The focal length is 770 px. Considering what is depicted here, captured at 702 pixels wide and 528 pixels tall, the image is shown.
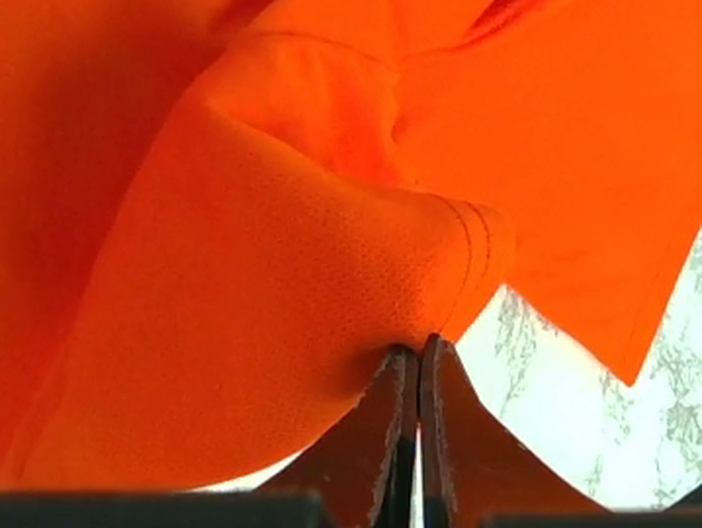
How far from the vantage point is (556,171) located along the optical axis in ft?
1.002

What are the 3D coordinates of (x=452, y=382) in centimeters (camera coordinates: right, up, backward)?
(1.6, -1.8, -11.8)

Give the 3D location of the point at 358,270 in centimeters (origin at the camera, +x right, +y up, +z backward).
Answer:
(0.2, -0.1, -14.7)

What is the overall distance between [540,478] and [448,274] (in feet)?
0.224

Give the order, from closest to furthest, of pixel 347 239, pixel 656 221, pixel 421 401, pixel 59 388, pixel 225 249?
pixel 421 401 → pixel 347 239 → pixel 225 249 → pixel 59 388 → pixel 656 221

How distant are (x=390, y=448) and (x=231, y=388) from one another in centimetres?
8.1

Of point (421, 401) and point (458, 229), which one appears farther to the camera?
point (458, 229)

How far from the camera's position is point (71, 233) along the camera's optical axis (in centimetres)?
21.3

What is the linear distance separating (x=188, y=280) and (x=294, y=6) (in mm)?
88

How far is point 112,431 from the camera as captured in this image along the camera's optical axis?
0.601 feet

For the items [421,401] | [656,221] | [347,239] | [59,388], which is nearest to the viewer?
[421,401]

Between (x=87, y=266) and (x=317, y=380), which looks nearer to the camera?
(x=317, y=380)

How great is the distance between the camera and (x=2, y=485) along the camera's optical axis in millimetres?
211

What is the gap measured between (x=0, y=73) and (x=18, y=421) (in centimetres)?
9.1

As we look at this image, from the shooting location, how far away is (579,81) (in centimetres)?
30.0

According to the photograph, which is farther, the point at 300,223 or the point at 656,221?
the point at 656,221

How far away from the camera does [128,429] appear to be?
7.13 inches

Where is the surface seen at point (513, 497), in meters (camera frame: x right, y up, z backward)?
(0.016, -0.024, -0.076)

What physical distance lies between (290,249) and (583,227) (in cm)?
19.8

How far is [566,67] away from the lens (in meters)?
0.295

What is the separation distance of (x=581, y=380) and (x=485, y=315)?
2.84 inches

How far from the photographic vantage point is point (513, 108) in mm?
286

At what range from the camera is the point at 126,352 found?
0.184m
